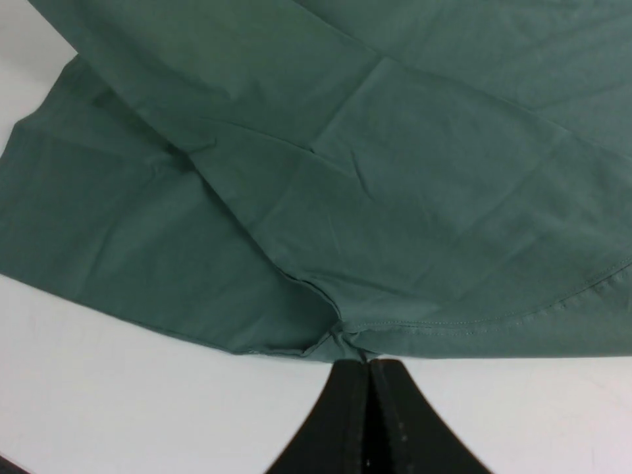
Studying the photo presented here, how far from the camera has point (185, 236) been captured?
17.70 inches

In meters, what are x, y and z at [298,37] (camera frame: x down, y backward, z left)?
(-0.167, -0.508, 0.014)

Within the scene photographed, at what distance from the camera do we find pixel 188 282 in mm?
431

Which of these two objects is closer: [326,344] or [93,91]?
[326,344]

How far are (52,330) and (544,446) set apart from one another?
34.8 centimetres

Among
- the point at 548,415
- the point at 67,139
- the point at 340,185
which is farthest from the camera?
the point at 67,139

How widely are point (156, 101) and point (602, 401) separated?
1.338 feet

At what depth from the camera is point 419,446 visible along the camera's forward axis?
3.20 inches

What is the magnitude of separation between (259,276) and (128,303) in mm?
102

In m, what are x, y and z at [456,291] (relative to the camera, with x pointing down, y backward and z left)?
(0.034, -0.367, -0.087)

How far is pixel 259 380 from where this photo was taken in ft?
1.265

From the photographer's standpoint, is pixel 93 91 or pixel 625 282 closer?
pixel 625 282

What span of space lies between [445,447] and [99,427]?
37.6 cm

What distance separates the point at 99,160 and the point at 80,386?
19.0 centimetres

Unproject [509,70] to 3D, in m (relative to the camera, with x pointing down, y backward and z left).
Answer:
(-0.121, -0.431, -0.141)

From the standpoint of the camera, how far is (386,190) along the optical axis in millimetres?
415

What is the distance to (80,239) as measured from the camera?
0.480 m

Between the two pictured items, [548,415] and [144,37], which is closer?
[548,415]

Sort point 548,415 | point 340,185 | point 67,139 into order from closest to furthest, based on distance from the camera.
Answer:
point 548,415 → point 340,185 → point 67,139

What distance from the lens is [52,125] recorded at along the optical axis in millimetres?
555

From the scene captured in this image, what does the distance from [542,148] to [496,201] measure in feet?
0.162

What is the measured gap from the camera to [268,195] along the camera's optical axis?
44.2 cm

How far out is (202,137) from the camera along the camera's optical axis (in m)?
0.486
